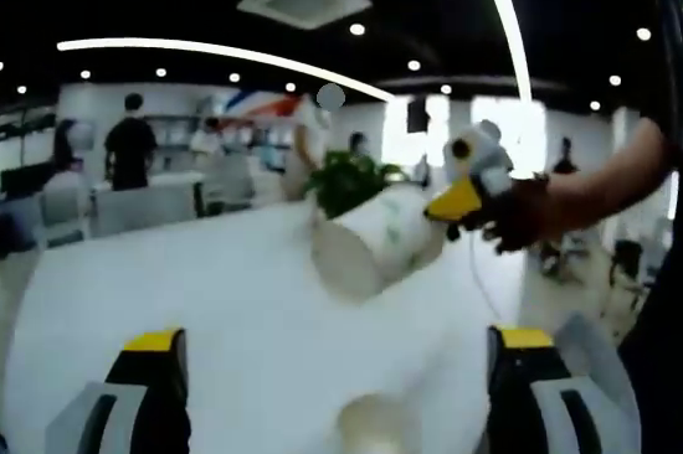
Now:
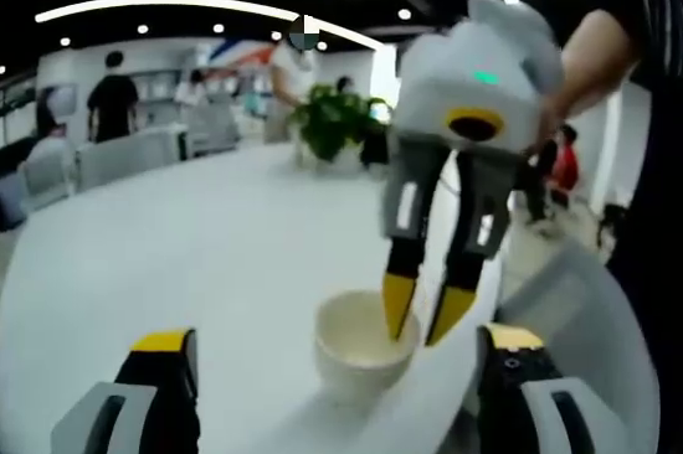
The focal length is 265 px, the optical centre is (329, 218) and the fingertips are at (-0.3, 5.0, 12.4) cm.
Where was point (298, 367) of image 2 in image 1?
[304, 427]
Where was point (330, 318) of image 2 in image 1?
[346, 416]
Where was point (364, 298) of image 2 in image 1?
[378, 397]
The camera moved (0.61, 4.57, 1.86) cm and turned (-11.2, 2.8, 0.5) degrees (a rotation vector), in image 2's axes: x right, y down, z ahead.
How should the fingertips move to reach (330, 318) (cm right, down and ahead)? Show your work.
In image 1: (346, 416)
Lens distortion: too large to triangulate
Depth by eye ≈ 19.4 cm
Right of the camera ≈ 0.1 cm
Down from the camera ≈ 7.6 cm
Offset = (right, down, depth) - fingertips = (0.1, 7.6, 19.4) - (-0.3, 5.0, 12.4) = (0.4, 2.6, 7.0) cm
Between the fingers? no
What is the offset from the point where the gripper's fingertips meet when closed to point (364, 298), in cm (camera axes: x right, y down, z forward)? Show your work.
In image 1: (378, 397)
Lens distortion: too large to triangulate
Depth by eye ≈ 20.5 cm
Right of the camera ≈ 2.8 cm
Down from the camera ≈ 6.4 cm
Offset = (right, down, depth) - fingertips = (2.8, 6.4, 20.5) - (-0.3, 5.0, 12.4) = (3.1, 1.4, 8.1) cm
Between the fingers? no
